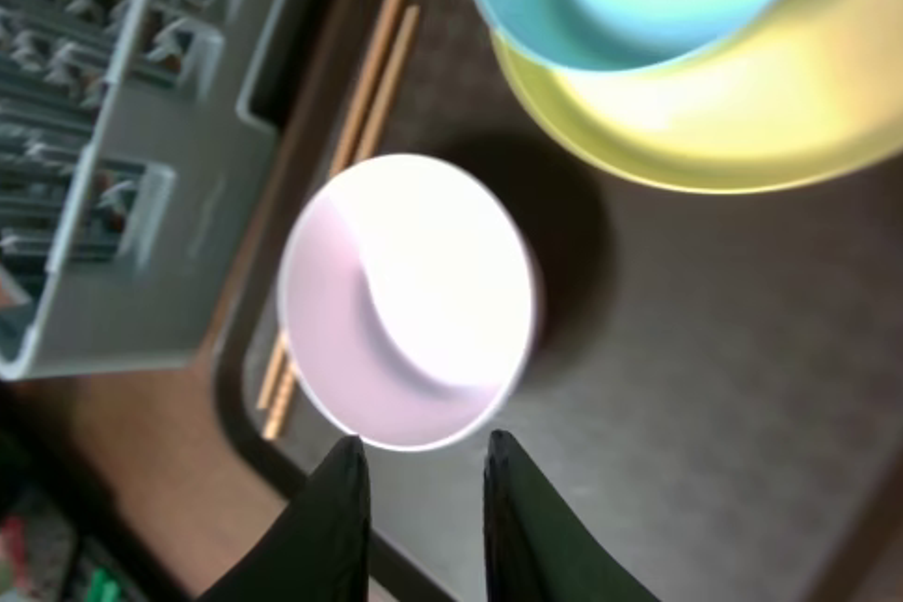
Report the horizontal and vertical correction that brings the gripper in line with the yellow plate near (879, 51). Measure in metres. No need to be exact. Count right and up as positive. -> 0.15, 0.05
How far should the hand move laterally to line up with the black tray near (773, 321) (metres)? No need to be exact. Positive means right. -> 0.13
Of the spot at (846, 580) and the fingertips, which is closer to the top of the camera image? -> the fingertips
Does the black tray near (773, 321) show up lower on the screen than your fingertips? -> no
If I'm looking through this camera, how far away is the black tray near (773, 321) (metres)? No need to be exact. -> 0.22
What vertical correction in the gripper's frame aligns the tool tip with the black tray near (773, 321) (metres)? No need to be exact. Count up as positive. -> -0.04
